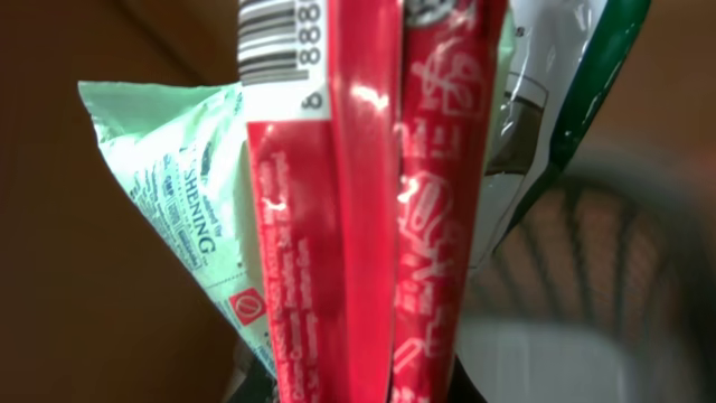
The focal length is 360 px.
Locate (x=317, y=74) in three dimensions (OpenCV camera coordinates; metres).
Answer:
(-0.007, -0.020, 0.057)

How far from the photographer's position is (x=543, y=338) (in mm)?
407

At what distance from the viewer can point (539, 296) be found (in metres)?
0.387

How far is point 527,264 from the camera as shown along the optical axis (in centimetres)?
35.9

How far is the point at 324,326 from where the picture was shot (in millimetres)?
65

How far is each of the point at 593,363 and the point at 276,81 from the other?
442 millimetres

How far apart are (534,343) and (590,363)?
5.5 centimetres

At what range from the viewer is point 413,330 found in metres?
0.062

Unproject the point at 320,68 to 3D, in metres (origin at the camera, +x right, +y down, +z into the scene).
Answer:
(-0.006, -0.021, 0.056)

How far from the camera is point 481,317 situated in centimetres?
45.3

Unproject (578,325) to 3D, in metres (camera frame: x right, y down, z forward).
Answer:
(0.235, 0.132, 0.387)

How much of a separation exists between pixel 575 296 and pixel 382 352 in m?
0.372

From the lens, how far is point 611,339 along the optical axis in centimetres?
36.6

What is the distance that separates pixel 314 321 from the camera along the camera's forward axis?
0.065 metres

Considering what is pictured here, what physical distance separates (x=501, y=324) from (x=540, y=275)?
4.15 inches

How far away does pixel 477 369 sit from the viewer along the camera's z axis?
1.379 ft
